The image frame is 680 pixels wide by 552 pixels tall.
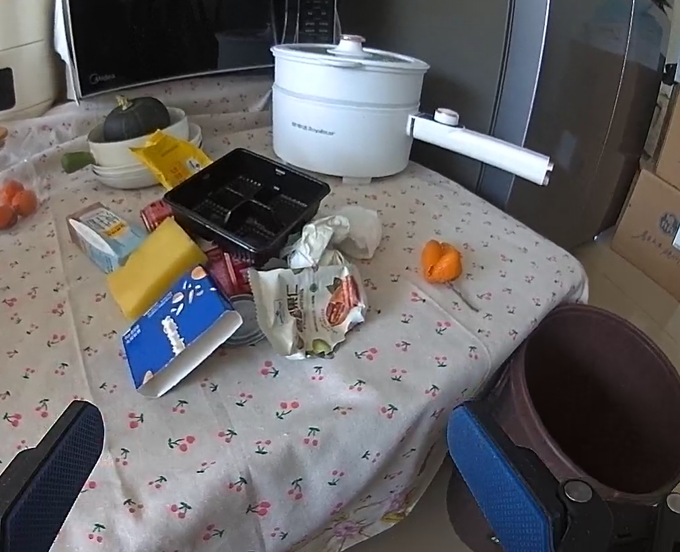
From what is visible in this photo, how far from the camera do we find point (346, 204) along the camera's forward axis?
528 mm

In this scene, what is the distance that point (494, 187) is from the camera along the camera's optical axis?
698mm

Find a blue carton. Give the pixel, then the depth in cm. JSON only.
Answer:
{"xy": [180, 333], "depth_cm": 26.9}

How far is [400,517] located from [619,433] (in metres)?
0.336

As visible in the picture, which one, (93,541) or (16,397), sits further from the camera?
(16,397)

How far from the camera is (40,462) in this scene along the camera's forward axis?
0.216ft

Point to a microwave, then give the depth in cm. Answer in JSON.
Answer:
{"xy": [200, 11], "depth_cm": 52.8}

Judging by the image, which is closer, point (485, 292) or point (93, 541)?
point (93, 541)

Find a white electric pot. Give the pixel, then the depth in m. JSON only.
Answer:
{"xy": [348, 111], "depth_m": 0.514}

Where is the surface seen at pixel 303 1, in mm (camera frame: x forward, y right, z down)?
(593, -46, -471)

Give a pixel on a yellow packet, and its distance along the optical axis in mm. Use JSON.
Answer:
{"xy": [172, 159], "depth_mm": 395}

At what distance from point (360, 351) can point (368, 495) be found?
0.394 ft

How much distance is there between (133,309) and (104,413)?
9.0 cm

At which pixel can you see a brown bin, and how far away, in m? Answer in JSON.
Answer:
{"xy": [600, 404], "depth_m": 0.477}

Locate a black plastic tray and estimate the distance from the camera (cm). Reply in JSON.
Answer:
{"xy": [247, 199], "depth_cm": 37.1}

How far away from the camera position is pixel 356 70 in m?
0.477

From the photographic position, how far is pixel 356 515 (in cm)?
32.2

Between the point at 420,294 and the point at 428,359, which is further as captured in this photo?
the point at 420,294

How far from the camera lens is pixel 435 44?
693mm

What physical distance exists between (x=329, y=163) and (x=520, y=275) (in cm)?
29.6

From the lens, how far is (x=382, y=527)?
0.382 m

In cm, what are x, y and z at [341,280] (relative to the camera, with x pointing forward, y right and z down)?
(34.6, 0.1, 0.3)

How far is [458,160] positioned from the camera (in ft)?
2.422
